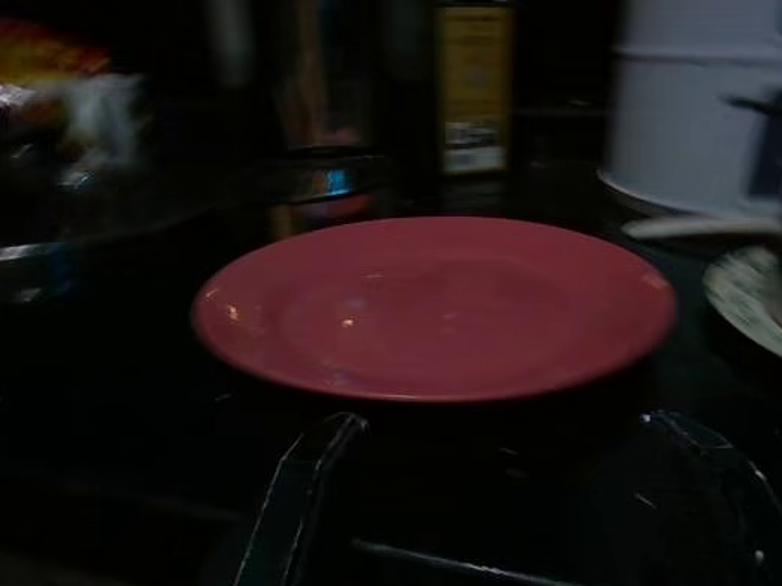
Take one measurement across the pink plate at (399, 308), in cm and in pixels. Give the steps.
Real span ≈ 19.5 cm
Edges: (194, 308), (673, 308)
Apparent span = 673 − 194 = 479 px
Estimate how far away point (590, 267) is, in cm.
31.7
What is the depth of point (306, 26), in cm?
42.3
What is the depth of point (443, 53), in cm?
51.6
